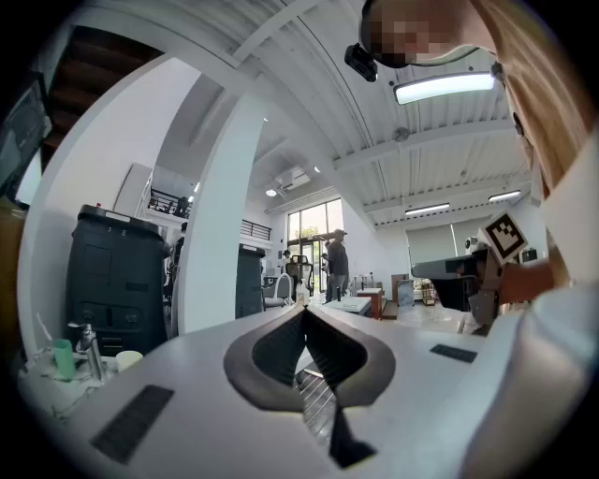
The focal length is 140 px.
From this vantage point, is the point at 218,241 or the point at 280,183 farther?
the point at 280,183

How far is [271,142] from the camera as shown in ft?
13.53

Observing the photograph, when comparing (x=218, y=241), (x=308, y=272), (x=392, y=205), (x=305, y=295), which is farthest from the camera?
(x=392, y=205)

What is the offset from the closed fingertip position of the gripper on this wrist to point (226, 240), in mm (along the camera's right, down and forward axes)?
(-321, -39, 445)

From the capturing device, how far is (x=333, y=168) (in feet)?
6.69

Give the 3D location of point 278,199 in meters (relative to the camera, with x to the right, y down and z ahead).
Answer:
(-1.240, -2.068, 7.488)

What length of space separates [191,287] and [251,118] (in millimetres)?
1028

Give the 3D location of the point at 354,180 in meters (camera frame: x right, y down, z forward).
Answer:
(1.068, -1.160, 2.628)

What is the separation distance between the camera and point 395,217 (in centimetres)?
427.2

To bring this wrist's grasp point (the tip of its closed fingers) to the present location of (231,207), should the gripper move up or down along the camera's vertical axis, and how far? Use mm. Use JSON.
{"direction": "up", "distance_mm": 191}

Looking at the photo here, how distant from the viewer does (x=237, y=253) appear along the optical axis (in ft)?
1.93

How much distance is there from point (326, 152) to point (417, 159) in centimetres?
165.5

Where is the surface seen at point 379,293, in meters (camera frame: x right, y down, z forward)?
(1.477, 1.056, 2.362)

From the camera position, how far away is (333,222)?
237.29 inches

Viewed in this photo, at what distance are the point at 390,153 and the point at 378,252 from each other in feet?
12.87

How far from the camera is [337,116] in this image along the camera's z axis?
1.37 m

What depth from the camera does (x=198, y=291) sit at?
42.7cm

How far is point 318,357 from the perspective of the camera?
0.08 meters

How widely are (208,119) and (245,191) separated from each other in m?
4.89

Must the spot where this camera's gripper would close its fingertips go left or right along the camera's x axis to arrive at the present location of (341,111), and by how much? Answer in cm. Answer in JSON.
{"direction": "right", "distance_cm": 46.3}

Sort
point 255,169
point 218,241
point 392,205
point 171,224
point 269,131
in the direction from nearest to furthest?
point 218,241
point 392,205
point 269,131
point 171,224
point 255,169

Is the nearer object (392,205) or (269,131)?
(392,205)

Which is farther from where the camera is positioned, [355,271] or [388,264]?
[355,271]

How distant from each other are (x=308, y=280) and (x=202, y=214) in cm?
237.4

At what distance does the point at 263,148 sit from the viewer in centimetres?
433.7

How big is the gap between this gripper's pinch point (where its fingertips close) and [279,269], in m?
4.02

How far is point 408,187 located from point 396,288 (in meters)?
3.27
